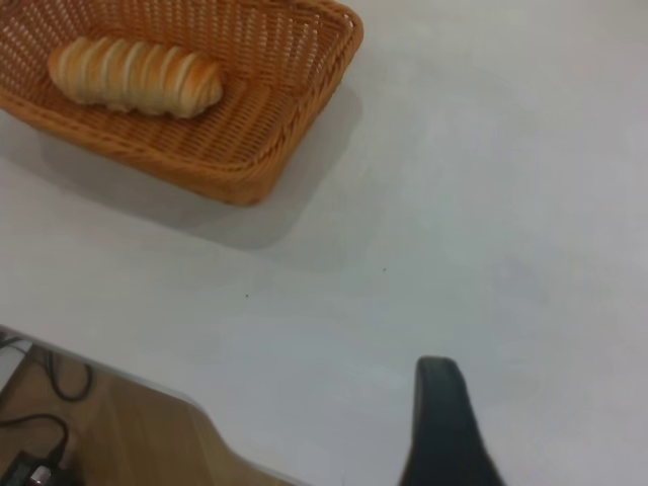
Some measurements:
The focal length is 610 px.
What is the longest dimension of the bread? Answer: 0.142 m
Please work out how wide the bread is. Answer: 0.058 m
